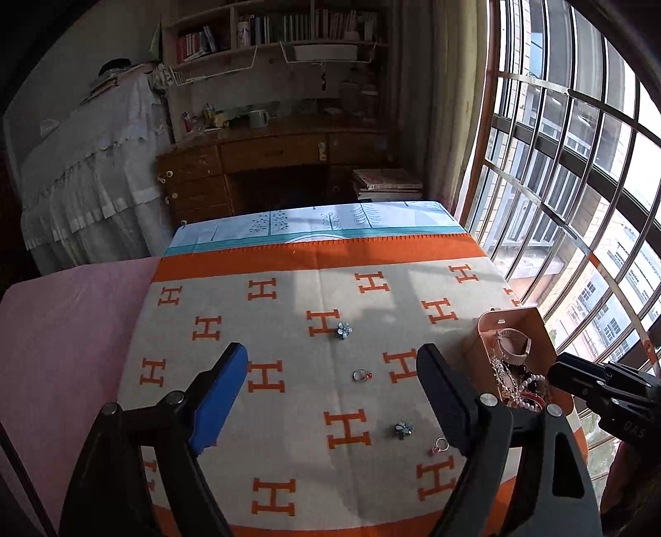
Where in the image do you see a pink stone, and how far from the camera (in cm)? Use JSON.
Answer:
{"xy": [438, 445], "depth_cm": 22.0}

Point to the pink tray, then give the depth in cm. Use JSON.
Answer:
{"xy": [533, 319], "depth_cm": 29.1}

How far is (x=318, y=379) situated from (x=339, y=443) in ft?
0.271

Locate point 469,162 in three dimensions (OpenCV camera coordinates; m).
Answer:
(0.449, -0.378, 0.659)

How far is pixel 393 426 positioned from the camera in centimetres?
24.3

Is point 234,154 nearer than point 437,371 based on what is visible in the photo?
No

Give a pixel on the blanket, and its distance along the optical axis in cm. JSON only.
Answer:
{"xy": [288, 454], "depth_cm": 22.3}

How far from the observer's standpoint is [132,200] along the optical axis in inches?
37.11

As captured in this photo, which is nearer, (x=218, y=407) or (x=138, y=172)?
(x=218, y=407)

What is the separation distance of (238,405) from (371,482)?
17.5cm

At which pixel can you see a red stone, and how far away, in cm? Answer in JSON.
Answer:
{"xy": [362, 375], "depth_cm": 29.1}

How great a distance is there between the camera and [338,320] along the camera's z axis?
1.147ft

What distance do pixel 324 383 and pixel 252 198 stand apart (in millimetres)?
1268

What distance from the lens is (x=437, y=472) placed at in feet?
0.650

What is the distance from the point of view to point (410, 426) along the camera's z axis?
9.19 inches

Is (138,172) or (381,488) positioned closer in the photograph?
(381,488)

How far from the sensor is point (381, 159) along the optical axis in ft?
3.564

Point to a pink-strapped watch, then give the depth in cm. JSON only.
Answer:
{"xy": [512, 345], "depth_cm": 30.0}

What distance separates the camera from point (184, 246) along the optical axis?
48.3 centimetres

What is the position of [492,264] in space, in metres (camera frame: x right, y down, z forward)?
(0.323, -0.031, 0.428)

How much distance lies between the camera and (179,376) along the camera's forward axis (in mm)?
282

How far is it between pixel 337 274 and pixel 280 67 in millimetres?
1458
